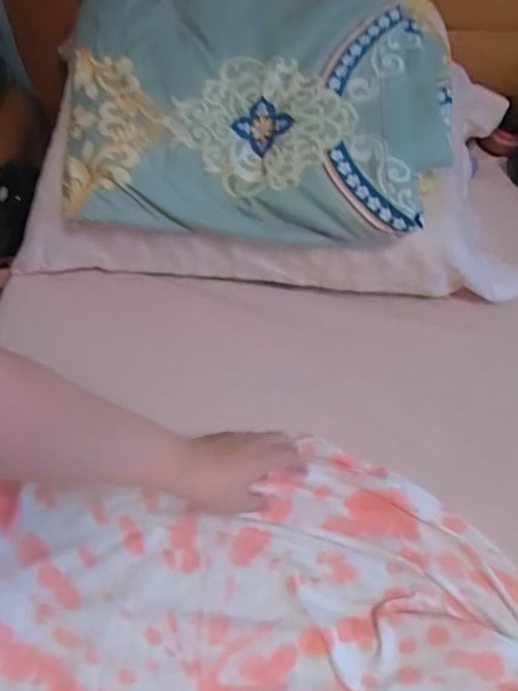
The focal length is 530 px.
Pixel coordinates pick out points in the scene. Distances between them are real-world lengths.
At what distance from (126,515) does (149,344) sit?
0.262m

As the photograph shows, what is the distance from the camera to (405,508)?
634 millimetres

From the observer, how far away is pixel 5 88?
1028 millimetres

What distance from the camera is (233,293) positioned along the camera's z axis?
2.580ft

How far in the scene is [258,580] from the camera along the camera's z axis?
0.596 metres

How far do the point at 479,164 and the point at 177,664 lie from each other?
2.819 ft

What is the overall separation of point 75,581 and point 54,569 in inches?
1.04

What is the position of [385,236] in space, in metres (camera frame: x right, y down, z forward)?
(0.150, -0.130, 0.633)

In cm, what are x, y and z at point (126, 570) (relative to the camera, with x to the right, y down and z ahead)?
(-14.4, 24.4, 58.7)

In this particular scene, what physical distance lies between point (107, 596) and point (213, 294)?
41.3 centimetres

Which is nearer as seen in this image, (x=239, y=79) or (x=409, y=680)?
(x=409, y=680)

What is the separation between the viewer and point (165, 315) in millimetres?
780

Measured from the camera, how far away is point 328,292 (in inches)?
30.61

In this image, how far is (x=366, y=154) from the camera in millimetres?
626

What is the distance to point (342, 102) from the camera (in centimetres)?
64.1

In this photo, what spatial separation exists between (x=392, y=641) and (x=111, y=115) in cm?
68.8

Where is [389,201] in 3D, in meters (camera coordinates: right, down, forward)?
(0.149, -0.166, 0.609)

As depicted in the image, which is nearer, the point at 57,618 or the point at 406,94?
the point at 57,618

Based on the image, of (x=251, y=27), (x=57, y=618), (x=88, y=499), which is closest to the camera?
(x=57, y=618)

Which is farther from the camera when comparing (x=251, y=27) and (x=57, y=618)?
(x=251, y=27)

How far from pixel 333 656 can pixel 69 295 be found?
563mm

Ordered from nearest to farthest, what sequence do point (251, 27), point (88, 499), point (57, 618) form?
point (57, 618)
point (88, 499)
point (251, 27)

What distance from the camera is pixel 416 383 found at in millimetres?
799
